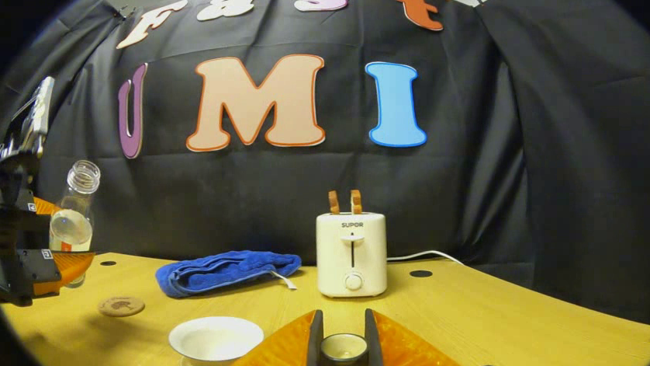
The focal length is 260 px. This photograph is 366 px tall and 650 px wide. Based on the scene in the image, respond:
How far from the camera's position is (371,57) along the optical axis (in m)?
0.714

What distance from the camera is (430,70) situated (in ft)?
2.355

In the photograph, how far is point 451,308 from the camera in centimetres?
32.6

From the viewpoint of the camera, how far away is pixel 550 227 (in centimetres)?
47.7

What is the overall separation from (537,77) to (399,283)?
84.2 cm

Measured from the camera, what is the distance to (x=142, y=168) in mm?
607

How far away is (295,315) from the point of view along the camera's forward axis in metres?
0.355

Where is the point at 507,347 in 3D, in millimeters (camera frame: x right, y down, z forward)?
(207, 211, 169)

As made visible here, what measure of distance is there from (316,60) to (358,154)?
14.30 inches

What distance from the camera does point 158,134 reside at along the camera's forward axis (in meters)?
0.625

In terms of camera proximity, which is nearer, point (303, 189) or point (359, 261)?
point (359, 261)

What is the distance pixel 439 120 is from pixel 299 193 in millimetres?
486

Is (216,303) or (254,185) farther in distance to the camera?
(254,185)

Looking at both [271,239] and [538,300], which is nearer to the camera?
[538,300]

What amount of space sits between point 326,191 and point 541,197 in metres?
0.629

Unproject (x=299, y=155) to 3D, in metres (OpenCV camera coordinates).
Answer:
(-0.070, -0.087, 0.680)

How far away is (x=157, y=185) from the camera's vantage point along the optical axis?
62.8 centimetres
